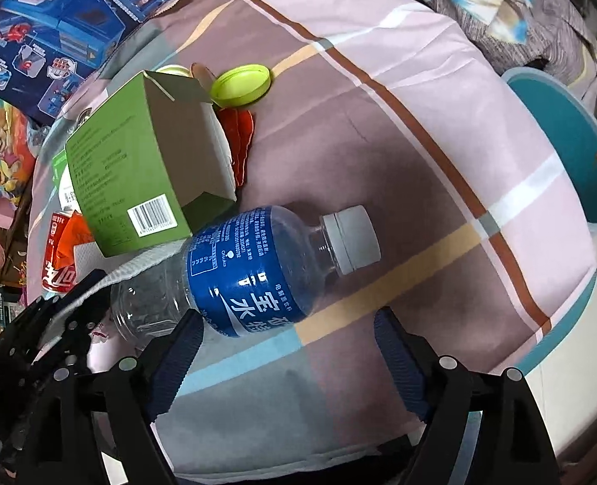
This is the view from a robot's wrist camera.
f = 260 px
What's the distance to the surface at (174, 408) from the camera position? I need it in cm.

It's about 16.6 centimetres away.

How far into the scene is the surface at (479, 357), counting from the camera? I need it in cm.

About 11.1 centimetres from the camera.

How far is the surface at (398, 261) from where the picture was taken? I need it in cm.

The depth is 14.4 centimetres.

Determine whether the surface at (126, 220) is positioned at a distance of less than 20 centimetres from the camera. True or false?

true

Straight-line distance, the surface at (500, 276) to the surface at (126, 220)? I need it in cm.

Estimated: 22.9 centimetres.

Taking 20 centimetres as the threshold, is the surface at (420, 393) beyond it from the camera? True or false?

false

